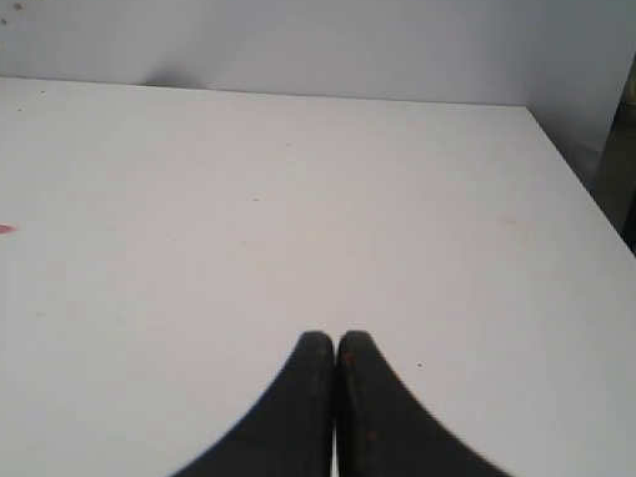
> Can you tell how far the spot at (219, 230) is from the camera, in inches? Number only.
18.7
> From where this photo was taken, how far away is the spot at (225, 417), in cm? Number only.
32.8
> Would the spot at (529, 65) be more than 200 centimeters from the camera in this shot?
No
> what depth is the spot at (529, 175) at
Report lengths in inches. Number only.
23.1
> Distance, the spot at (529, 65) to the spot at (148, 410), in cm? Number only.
56.3
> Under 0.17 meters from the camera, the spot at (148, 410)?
No
